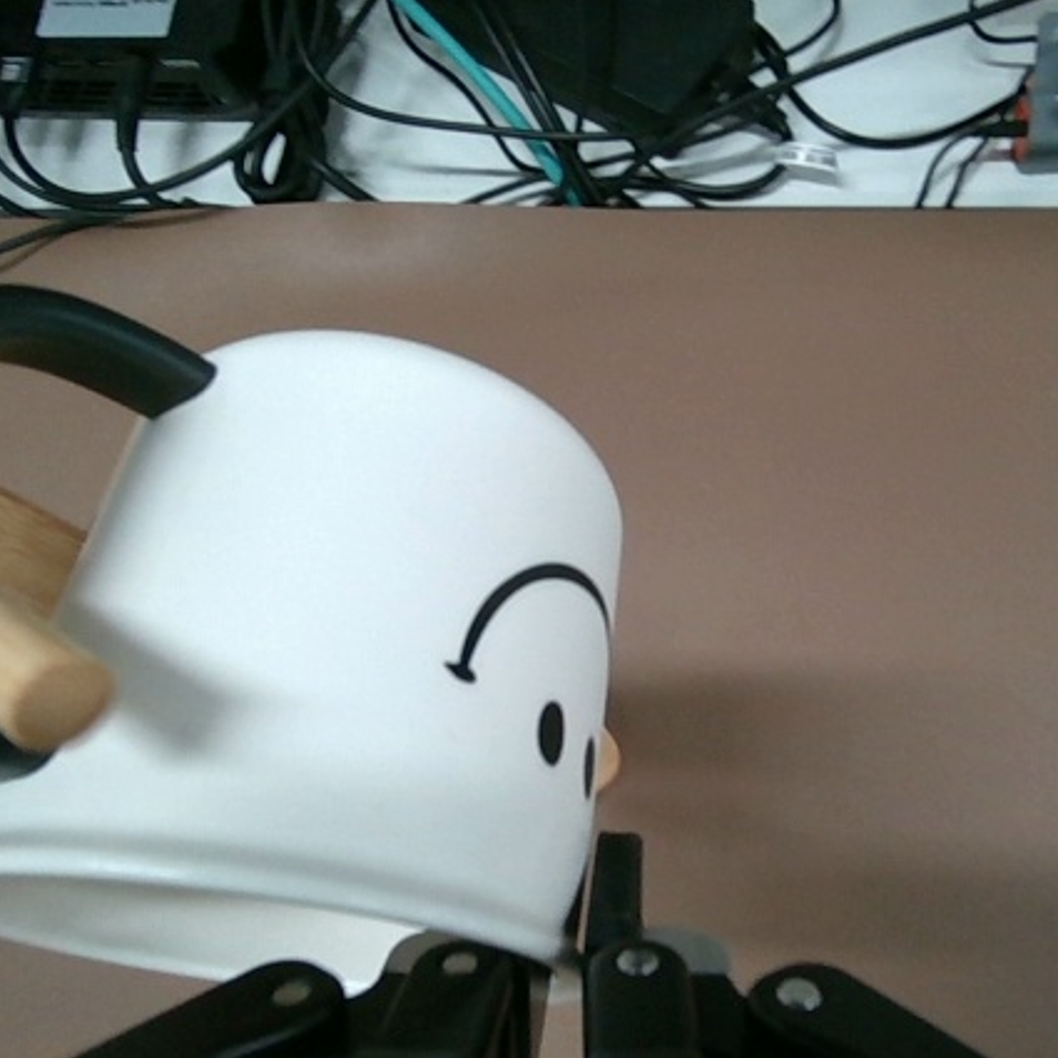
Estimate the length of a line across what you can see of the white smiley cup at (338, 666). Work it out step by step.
Real size ~ 8.3 cm
Edges: (61, 611), (601, 719)
Size in pixels = sqrt((601 - 61)**2 + (719 - 611)**2) = 551 px
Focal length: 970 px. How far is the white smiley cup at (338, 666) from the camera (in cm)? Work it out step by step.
Distance = focal length * real size / size in pixels = 970 * 8.3 / 551 = 14.6 cm
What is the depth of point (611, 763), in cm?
41.1
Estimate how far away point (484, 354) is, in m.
0.471
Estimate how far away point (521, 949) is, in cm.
12.6
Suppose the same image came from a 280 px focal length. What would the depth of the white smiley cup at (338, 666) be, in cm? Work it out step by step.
Distance = focal length * real size / size in pixels = 280 * 8.3 / 551 = 4.2 cm
